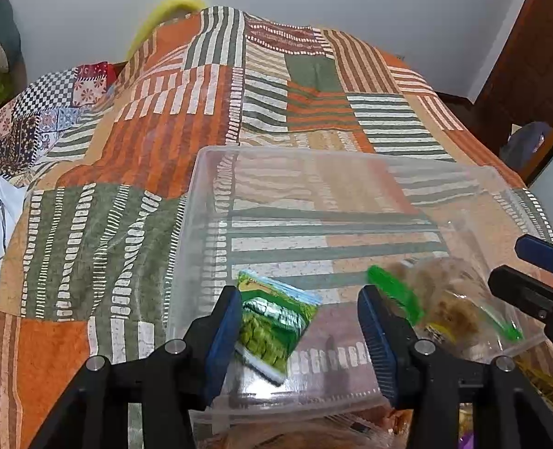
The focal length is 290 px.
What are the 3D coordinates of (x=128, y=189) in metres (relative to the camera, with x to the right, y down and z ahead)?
(-0.131, -0.030, 0.224)

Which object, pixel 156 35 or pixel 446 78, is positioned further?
pixel 446 78

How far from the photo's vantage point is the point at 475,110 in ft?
5.578

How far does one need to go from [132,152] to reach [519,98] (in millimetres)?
2195

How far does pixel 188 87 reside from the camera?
1.226 ft

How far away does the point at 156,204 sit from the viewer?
227 millimetres

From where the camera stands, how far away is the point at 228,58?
402 millimetres

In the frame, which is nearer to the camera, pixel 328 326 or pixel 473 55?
pixel 328 326

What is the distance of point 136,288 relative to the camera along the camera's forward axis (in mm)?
177

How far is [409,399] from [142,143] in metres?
0.359

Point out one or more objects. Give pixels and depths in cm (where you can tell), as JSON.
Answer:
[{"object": "green pea packet", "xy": [277, 324], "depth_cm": 15.6}, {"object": "clear bin", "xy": [204, 181]}, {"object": "bed", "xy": [125, 162]}]

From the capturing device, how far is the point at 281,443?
0.303ft

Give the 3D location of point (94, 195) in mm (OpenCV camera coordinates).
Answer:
(-161, -24, 212)

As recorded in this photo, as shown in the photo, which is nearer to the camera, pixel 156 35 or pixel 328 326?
pixel 328 326

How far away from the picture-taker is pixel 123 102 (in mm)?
373

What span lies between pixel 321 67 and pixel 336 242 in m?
0.411

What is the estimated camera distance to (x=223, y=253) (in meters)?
0.215

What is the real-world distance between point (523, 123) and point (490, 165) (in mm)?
1735
